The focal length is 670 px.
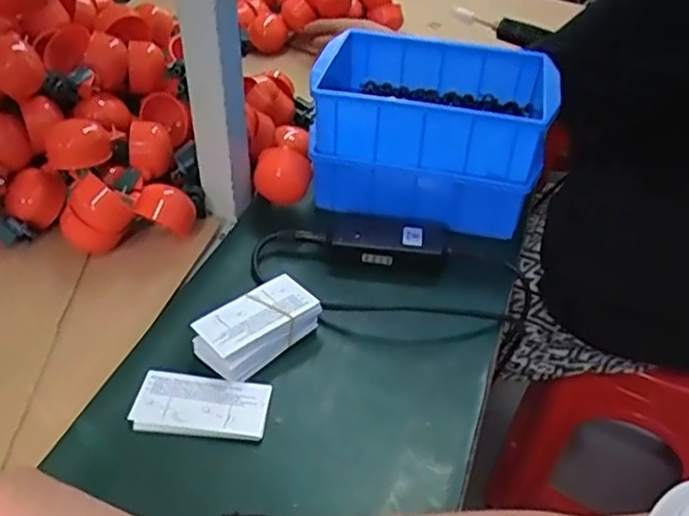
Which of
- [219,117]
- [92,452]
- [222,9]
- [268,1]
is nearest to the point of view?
[92,452]

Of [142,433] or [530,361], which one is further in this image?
[530,361]

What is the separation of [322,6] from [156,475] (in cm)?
82.9

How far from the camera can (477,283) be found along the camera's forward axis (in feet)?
2.206

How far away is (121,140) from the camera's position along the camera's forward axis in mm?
710

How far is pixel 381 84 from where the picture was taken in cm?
83.0

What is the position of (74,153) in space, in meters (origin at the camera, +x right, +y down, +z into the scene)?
(-0.273, -0.106, 0.679)

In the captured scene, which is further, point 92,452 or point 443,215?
point 443,215

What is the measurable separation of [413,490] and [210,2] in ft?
1.440

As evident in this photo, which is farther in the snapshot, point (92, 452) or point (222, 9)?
point (222, 9)

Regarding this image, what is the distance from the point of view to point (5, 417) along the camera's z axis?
53.1cm

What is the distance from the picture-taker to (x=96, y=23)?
2.556ft

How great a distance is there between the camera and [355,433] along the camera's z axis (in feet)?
1.753

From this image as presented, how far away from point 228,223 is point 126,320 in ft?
0.551

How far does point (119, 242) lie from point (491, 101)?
46.1 cm

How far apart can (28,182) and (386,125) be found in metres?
0.373

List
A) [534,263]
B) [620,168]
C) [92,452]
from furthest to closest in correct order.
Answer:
1. [534,263]
2. [620,168]
3. [92,452]

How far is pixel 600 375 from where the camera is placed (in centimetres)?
98.0

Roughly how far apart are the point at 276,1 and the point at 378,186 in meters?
0.647

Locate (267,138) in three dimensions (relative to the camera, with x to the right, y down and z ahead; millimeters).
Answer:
(-87, -136, 759)

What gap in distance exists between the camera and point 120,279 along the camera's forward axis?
0.656m

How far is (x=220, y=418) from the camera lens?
53.2 centimetres

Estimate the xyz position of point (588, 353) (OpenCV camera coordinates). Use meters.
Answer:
(0.348, 0.136, 0.955)
